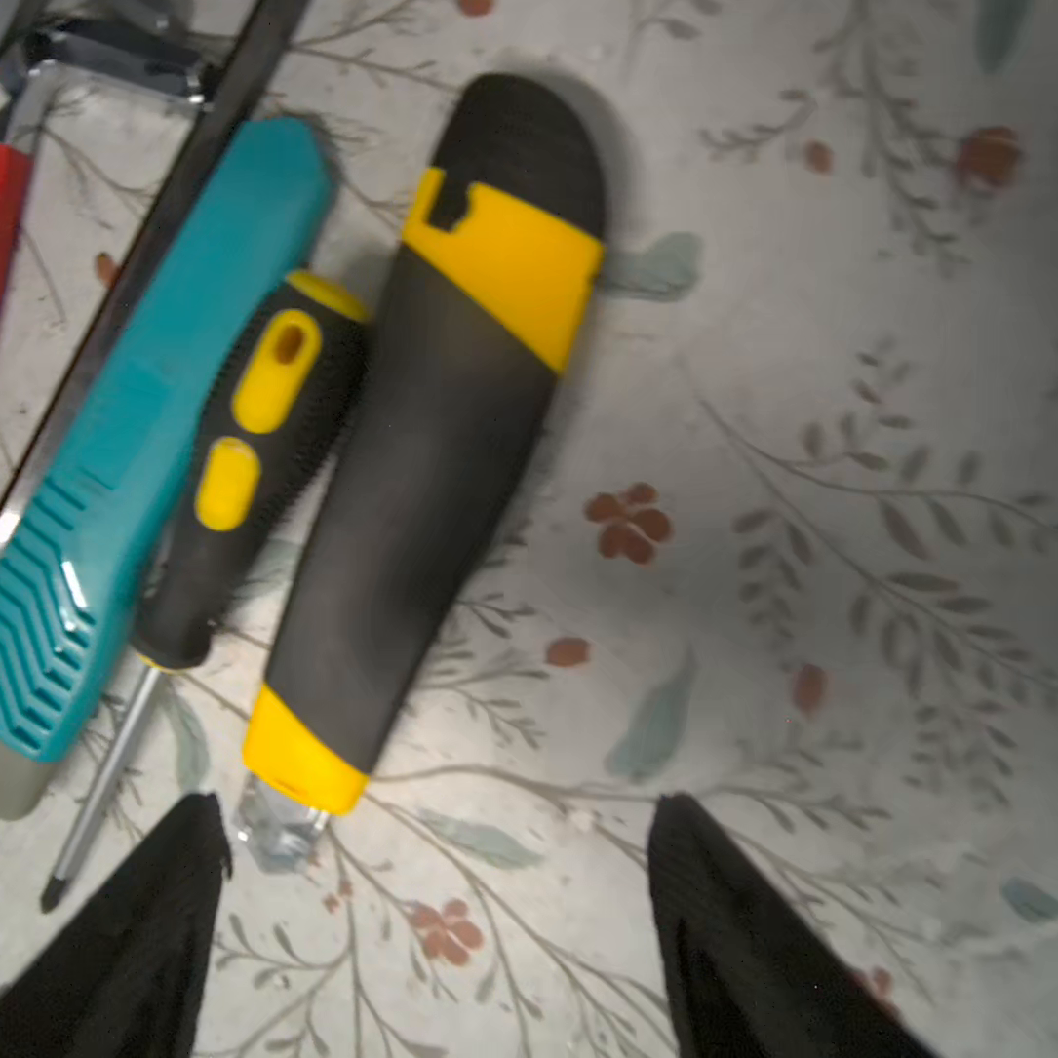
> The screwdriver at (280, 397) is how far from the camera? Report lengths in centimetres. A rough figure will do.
13 cm
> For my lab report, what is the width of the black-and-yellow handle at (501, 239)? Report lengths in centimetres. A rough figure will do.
3 cm
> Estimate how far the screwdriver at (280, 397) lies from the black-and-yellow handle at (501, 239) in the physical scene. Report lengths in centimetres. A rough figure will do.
5 cm
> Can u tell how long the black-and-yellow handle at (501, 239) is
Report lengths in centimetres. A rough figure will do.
14 cm
